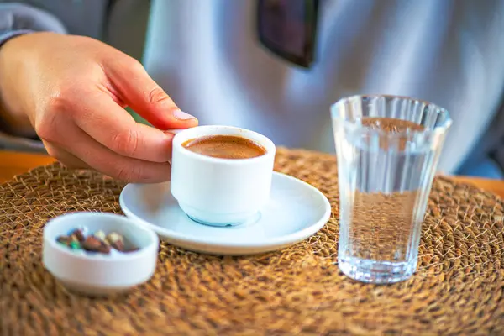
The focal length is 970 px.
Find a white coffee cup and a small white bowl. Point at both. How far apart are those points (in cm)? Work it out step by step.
White coffee cup: pixel (220, 179), depth ≈ 56.2 cm
Small white bowl: pixel (99, 264), depth ≈ 49.6 cm
Offset in the image plane ≈ 7.3 cm
Depth offset = 56.2 - 49.6 = 6.6 cm
Distance = √(offset in the image plane² + depth offset²) = √(7.3² + 6.6²) = 9.8 cm
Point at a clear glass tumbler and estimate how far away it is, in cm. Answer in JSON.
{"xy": [385, 181], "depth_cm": 54.3}
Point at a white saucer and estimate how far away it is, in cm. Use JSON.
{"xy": [238, 239], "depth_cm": 57.9}
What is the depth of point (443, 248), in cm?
60.6
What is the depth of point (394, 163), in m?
0.54
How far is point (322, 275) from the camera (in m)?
0.56
